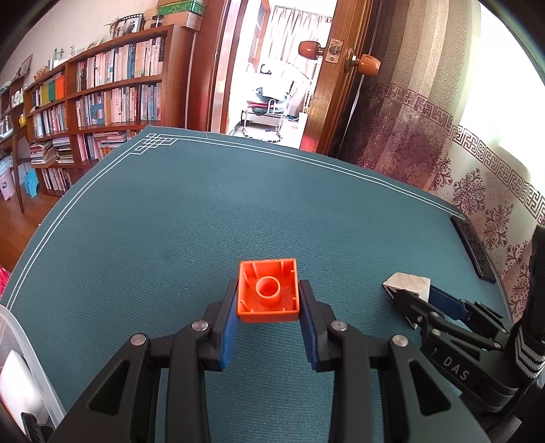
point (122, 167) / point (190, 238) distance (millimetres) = 184
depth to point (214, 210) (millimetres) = 207
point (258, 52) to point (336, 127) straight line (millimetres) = 3727
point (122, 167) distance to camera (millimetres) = 237
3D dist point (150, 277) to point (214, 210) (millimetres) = 95
